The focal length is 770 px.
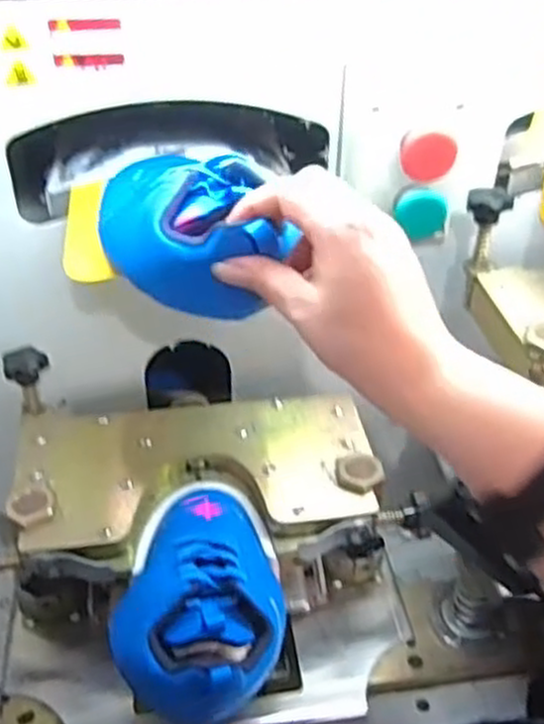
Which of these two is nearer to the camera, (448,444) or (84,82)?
(448,444)

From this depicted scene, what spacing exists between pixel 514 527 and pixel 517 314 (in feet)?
0.845

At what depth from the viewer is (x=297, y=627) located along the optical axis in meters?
0.605

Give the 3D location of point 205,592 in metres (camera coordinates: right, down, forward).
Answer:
(-0.043, 0.149, 0.493)

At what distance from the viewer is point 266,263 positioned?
15.83 inches

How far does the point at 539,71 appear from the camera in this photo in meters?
0.584

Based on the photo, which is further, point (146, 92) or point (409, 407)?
point (146, 92)

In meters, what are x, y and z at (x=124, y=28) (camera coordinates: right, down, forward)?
(-0.099, -0.223, 0.521)

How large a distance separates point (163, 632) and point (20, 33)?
1.304 ft

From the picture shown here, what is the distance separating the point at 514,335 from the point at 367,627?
25.9cm

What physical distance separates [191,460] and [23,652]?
19.9cm

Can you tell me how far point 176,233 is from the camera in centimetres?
42.7

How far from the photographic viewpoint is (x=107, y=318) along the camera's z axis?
0.661 metres

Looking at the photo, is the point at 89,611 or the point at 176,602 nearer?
the point at 176,602

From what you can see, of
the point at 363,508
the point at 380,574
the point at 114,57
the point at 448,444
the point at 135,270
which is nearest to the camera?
the point at 448,444

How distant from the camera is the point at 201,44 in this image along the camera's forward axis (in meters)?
0.539

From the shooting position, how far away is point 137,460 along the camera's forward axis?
24.35 inches

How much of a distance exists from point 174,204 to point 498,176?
33.1 cm

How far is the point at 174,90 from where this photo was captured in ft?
1.793

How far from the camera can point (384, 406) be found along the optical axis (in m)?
0.370

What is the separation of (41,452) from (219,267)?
0.935ft

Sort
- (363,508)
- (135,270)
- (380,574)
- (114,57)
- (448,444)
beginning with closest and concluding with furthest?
(448,444) → (135,270) → (114,57) → (363,508) → (380,574)

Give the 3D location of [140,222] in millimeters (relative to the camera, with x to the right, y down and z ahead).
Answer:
(-76, -81, 448)
